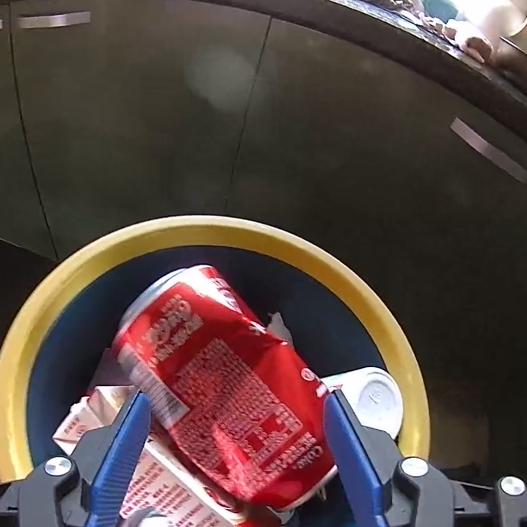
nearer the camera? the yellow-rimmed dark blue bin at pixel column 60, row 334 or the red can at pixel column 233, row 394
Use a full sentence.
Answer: Of the two, the yellow-rimmed dark blue bin at pixel column 60, row 334 and the red can at pixel column 233, row 394, the one nearest the camera is the red can.
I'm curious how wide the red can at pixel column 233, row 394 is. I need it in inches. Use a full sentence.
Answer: The red can at pixel column 233, row 394 is roughly 2.5 in across.
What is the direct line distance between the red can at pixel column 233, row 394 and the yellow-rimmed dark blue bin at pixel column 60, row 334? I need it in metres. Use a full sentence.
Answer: From the red can at pixel column 233, row 394 to the yellow-rimmed dark blue bin at pixel column 60, row 334 it is 0.109 m.
